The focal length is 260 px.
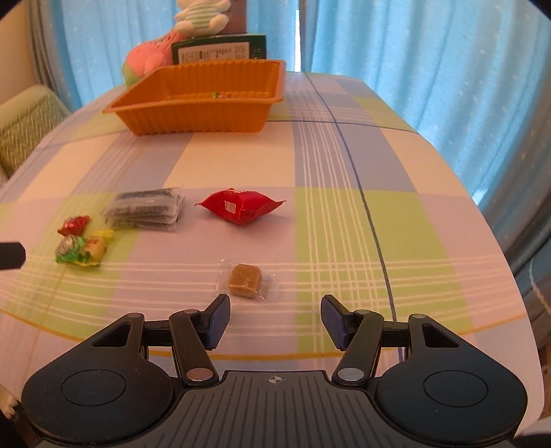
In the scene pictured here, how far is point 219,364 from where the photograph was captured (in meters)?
0.15

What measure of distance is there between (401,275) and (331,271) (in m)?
0.06

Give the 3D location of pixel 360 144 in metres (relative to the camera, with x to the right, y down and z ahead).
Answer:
(0.120, -0.134, 0.337)

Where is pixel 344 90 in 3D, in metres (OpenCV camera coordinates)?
(0.160, -0.346, 0.517)

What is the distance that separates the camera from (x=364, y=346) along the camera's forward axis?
0.07 metres

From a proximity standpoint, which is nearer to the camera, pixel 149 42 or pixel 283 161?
pixel 283 161

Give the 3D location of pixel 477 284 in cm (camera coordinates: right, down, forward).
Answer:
(19.0, 4.3, 18.6)

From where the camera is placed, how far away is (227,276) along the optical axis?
7.56 inches

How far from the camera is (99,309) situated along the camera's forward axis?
0.16m

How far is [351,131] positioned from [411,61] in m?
0.51

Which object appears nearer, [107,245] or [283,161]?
[107,245]

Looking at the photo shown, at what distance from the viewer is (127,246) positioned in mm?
206

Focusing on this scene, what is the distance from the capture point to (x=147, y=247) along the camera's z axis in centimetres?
20.7

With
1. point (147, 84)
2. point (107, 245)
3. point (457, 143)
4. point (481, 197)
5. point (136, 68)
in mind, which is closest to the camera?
point (107, 245)

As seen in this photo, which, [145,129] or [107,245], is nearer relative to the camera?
[107,245]

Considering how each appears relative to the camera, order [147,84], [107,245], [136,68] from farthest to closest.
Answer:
[136,68]
[147,84]
[107,245]

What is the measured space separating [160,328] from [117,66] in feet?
4.13

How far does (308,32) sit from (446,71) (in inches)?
17.61

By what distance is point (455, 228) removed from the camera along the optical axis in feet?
0.76

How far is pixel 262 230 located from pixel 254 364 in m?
0.11

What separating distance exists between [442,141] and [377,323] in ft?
3.03

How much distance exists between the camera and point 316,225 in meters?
0.23

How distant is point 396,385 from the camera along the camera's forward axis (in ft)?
0.16
